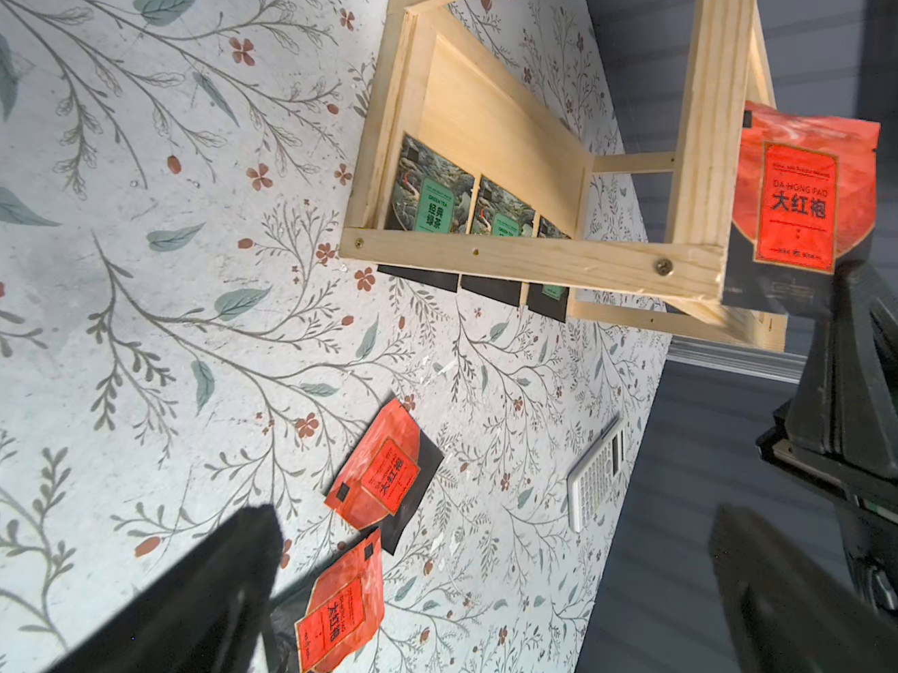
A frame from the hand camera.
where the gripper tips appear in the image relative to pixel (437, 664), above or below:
above
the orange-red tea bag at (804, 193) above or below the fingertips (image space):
above
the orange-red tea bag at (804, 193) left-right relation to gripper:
right
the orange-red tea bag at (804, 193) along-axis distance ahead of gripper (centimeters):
13.0
